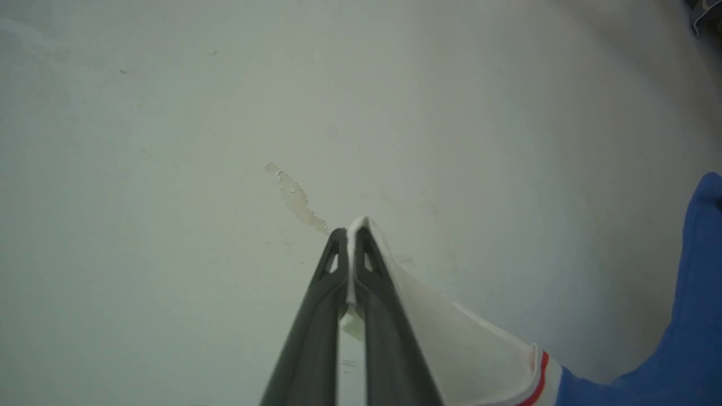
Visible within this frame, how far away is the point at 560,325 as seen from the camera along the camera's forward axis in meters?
0.308

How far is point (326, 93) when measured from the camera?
0.266m

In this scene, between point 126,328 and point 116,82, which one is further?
point 116,82

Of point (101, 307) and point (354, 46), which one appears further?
point (354, 46)

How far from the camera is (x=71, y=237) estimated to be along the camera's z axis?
0.189m

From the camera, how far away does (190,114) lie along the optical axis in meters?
0.227

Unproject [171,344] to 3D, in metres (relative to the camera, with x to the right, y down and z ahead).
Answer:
(-0.139, 0.094, 0.197)

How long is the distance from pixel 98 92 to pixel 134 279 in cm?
15.4

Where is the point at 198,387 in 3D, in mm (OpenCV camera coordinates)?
(-120, 127, 198)

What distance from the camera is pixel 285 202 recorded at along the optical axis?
0.236m

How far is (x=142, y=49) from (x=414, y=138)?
0.846 ft

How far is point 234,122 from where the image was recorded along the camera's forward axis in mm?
236

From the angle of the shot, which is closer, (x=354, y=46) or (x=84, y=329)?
(x=84, y=329)

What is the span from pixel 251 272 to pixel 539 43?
470 millimetres

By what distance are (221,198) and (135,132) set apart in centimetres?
8.6

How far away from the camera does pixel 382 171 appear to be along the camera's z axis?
0.878 feet

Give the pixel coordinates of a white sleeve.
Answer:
(451, 343)

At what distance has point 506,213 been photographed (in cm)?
30.5

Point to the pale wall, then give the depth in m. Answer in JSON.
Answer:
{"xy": [225, 113], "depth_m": 0.235}
